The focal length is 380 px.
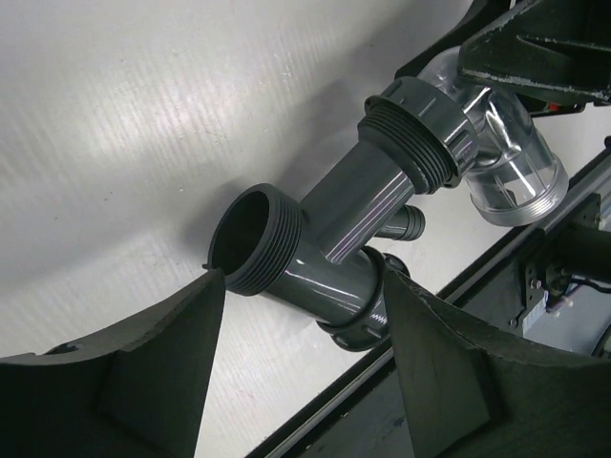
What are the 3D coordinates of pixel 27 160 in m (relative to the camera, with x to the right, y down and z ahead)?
(-0.119, -0.032, 0.161)

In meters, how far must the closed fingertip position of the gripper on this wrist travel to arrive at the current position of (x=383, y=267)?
0.080

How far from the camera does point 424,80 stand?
0.194 m

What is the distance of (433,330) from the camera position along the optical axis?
3.60 inches

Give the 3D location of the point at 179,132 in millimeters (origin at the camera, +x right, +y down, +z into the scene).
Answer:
(-63, -53, 193)

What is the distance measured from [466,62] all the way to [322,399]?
0.860 feet

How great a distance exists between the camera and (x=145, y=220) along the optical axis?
0.640 feet

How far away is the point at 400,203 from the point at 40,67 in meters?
0.174

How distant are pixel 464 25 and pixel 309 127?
105mm

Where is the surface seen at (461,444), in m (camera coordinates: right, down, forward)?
(0.032, 0.043, 0.077)

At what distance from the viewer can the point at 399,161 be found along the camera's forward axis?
0.187 meters

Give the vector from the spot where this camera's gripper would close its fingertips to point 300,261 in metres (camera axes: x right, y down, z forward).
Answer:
(0.000, -0.005, 0.032)

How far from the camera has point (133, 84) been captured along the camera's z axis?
176mm

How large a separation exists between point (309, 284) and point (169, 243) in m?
0.080

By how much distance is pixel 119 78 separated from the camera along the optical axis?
172mm

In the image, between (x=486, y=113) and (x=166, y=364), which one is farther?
(x=486, y=113)

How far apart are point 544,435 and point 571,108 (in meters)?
0.213

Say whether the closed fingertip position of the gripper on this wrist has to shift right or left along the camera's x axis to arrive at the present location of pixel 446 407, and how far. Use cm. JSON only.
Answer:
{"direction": "right", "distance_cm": 3.4}

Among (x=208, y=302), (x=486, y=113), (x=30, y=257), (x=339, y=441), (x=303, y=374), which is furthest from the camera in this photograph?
(x=339, y=441)

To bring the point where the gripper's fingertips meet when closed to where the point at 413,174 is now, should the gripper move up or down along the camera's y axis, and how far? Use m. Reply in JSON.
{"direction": "up", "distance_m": 0.048}

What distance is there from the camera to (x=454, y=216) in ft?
1.139

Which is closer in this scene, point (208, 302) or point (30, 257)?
point (208, 302)

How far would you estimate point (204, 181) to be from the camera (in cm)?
20.7

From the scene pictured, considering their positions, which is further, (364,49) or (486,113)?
(364,49)

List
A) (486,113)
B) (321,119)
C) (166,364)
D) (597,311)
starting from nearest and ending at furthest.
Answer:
(166,364) < (486,113) < (321,119) < (597,311)

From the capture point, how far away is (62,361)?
2.39 inches

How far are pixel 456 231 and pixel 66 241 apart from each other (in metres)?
0.312
